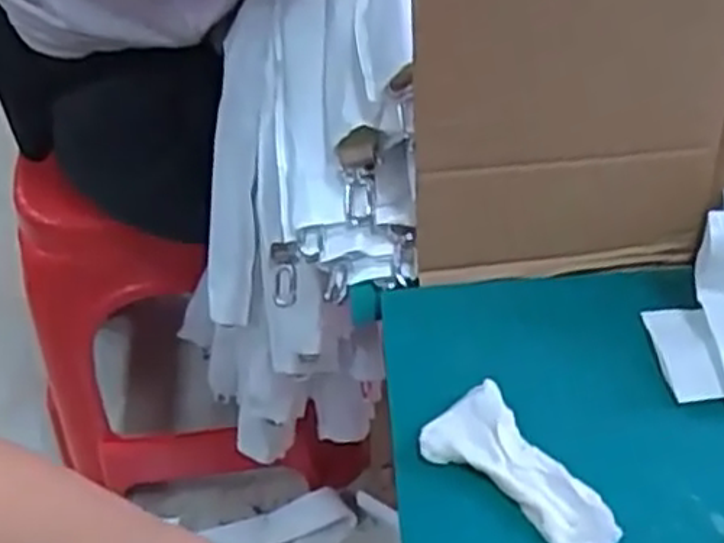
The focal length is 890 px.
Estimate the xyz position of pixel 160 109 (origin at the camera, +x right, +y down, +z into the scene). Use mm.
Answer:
(-175, -141, 787)

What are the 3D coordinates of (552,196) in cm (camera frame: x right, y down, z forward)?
(10.4, -4.1, 48.0)

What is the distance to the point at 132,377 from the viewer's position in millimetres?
1546

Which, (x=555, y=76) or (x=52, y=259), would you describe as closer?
(x=555, y=76)

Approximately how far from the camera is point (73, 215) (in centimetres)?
91.6

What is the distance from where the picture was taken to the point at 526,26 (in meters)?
0.420

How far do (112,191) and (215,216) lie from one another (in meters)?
0.129

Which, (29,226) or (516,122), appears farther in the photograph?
(29,226)

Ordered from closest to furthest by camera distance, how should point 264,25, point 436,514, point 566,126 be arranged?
1. point 436,514
2. point 566,126
3. point 264,25

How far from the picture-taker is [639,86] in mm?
448

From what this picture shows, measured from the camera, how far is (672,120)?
0.457m

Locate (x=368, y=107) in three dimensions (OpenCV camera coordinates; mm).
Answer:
(4, -95, 514)

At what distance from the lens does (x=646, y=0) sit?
41.8 cm

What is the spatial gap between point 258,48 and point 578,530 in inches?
18.00

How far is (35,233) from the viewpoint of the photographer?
37.26 inches

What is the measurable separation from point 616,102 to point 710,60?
51 mm

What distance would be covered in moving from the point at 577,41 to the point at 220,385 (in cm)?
74.4

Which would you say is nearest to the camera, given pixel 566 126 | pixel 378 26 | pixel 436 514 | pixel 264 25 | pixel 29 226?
pixel 436 514

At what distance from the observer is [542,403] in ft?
1.432

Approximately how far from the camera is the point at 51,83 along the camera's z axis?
836 mm

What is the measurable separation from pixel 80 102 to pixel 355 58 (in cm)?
38.0

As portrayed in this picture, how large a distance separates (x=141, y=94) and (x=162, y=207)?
12.7cm

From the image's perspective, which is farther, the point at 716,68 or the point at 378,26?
the point at 378,26
